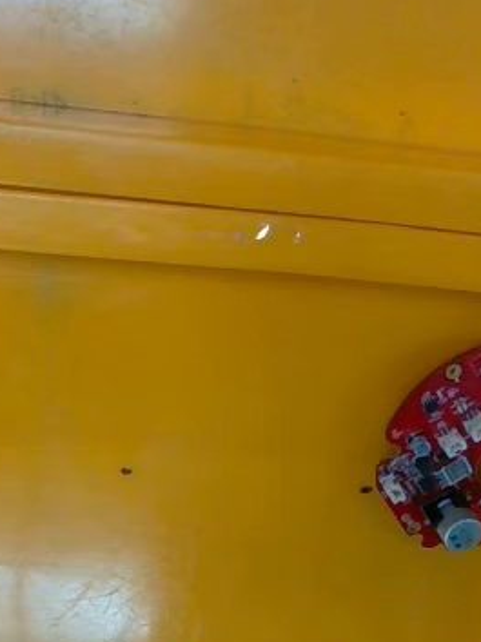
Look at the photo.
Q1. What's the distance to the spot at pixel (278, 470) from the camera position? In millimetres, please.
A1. Close to 275 millimetres.

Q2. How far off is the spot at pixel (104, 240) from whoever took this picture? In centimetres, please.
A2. 19 centimetres or so.

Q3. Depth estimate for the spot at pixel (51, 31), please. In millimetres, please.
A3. 234 millimetres.

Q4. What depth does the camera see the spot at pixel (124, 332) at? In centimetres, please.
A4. It's 26 centimetres away.

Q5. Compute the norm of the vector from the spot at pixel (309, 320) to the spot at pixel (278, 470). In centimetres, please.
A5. Close to 6 centimetres.

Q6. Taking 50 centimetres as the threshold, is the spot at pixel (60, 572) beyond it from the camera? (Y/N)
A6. N.

